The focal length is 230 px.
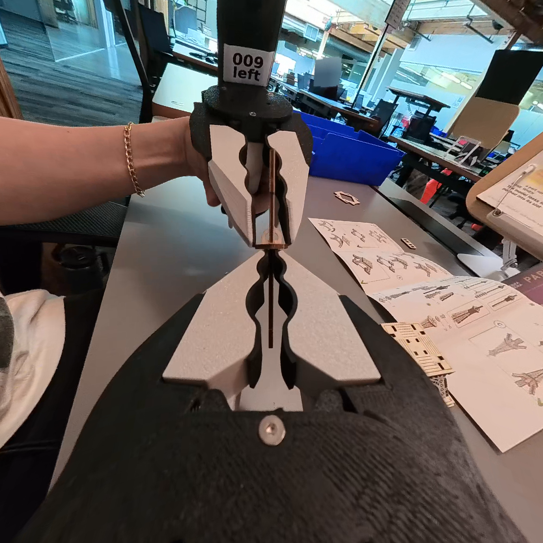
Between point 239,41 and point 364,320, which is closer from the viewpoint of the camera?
point 364,320

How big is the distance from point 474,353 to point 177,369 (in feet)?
0.95

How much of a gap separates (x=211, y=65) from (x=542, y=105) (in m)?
6.40

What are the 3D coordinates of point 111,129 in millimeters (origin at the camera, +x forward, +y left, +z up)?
(229, 161, 143)

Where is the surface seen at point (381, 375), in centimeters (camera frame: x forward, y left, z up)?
(6.5, -3.1, -3.0)

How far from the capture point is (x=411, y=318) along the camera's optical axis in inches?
9.97

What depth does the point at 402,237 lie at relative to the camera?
0.46m

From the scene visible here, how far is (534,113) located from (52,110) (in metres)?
7.73

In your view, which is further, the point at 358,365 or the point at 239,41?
the point at 239,41

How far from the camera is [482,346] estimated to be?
234mm

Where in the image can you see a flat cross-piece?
[270, 245]

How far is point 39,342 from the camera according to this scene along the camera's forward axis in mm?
198

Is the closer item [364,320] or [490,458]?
[364,320]

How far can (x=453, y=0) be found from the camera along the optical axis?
487.2 cm

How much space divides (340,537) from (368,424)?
0.02 m

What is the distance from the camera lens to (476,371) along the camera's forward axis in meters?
0.22

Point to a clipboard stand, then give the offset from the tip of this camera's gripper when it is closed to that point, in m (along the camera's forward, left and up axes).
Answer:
(480, 199), offset (0.228, -0.348, 0.106)

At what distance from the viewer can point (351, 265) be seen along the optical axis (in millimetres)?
317

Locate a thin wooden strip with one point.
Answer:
(270, 308)

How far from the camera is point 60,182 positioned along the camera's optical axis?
220 millimetres
